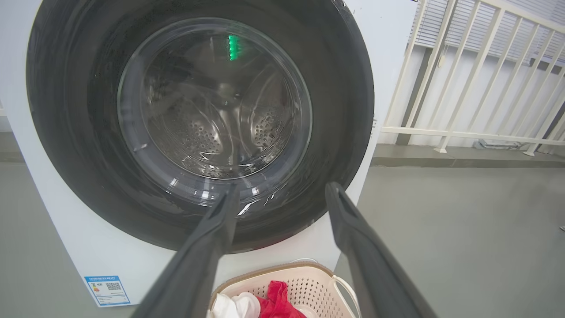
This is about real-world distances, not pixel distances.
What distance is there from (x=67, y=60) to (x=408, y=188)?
1.30 m

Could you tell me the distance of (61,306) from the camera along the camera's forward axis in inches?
18.07

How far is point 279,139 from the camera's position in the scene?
410mm

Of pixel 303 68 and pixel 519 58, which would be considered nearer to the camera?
pixel 303 68

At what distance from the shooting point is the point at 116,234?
0.38 meters

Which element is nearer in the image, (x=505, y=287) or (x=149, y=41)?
(x=149, y=41)

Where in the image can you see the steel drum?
[198,137]

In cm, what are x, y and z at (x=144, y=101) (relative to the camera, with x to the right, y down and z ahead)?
(-21.5, -8.3, 33.1)

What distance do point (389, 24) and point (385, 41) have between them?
0.082 ft

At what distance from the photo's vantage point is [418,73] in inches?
53.20

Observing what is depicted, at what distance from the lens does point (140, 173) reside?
34.3 centimetres

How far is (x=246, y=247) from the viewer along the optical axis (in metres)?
0.41

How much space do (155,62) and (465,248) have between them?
1.08 m

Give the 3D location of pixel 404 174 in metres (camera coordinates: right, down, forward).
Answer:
(0.717, 0.119, 1.268)

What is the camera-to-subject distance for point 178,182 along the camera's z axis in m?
0.39

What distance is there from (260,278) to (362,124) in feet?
1.27

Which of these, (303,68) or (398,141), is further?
(398,141)

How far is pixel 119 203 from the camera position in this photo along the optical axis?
0.33 meters
